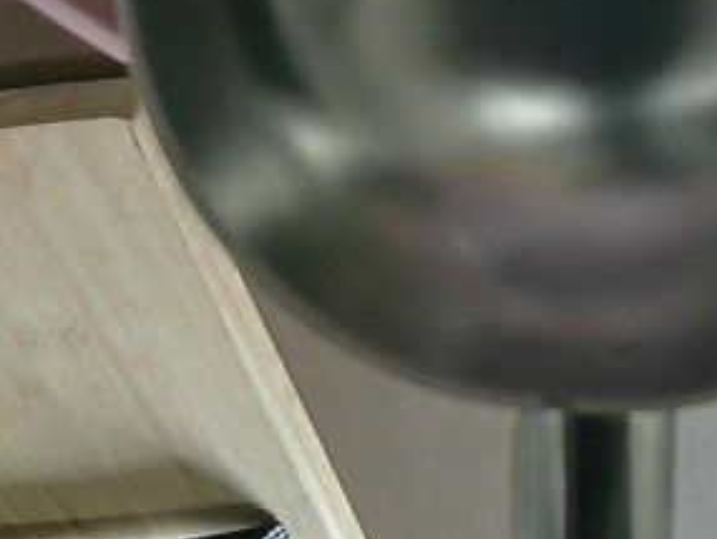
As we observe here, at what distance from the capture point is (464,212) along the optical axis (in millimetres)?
97

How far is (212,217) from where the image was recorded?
114mm

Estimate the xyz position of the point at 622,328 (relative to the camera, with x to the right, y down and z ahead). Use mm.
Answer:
(23, 5, 100)

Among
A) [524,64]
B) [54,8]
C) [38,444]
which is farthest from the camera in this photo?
[38,444]

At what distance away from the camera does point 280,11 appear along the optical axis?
0.097 m

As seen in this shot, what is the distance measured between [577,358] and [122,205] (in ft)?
0.666

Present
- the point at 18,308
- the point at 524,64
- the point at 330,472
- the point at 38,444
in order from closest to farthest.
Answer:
1. the point at 524,64
2. the point at 18,308
3. the point at 38,444
4. the point at 330,472

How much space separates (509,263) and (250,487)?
293 millimetres

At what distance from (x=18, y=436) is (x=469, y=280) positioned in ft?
0.967

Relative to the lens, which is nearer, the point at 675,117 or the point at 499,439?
the point at 675,117

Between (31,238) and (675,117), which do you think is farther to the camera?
(31,238)

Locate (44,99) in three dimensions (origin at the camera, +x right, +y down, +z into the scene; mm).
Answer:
(-73, -40, 278)

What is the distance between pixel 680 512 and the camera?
0.396 m

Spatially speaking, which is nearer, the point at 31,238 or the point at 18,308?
the point at 31,238

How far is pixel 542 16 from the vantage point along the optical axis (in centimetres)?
8.9

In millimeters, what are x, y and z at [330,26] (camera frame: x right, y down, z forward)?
(-2, -20, 95)

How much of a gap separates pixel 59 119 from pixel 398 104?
192 mm

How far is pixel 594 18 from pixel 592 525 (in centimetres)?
4.7

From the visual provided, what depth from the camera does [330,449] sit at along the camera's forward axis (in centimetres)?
38.9

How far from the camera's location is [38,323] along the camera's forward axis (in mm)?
327

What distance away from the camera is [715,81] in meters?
0.091

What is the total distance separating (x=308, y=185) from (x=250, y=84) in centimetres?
1.0

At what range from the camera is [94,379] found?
0.343 metres
